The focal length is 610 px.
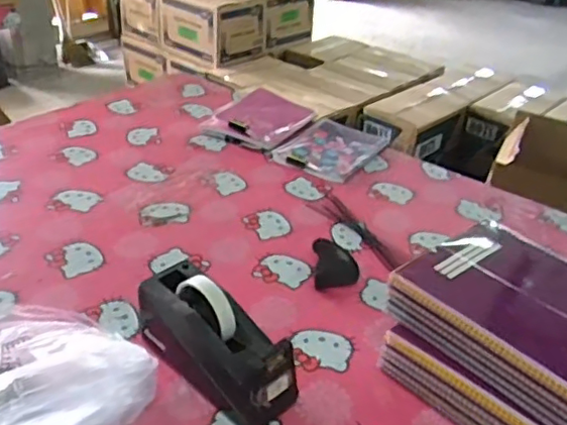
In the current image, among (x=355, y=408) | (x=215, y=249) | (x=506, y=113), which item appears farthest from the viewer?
(x=506, y=113)

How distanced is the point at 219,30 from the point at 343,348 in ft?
7.348

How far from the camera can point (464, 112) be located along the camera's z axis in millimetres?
2572

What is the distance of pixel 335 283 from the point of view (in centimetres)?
88.2

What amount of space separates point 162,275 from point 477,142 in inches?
82.23

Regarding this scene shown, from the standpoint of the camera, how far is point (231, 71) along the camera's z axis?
9.003 feet

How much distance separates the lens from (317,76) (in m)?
2.923

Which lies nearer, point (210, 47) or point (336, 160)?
point (336, 160)

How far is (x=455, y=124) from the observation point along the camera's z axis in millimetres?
2606

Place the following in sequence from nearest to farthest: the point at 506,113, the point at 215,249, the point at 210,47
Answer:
the point at 215,249 < the point at 506,113 < the point at 210,47

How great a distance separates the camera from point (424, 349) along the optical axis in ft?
2.344

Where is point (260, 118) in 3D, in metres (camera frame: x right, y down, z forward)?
(-0.047, -0.196, 1.280)

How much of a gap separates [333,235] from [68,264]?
408mm

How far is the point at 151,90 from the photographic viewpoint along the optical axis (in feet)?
4.857

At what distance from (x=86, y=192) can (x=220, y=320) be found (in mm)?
492

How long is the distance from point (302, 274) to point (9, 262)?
42.3cm

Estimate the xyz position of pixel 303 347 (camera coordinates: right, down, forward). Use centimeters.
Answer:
(2.5, 17.1, 77.7)

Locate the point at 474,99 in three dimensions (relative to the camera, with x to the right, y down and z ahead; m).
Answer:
(0.822, -0.486, 2.642)

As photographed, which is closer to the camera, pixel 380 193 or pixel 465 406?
pixel 465 406

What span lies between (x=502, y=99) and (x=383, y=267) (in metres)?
1.976

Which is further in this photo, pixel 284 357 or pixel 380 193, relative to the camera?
pixel 380 193

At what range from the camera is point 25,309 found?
714 millimetres

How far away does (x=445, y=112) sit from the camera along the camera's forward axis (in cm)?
255.7
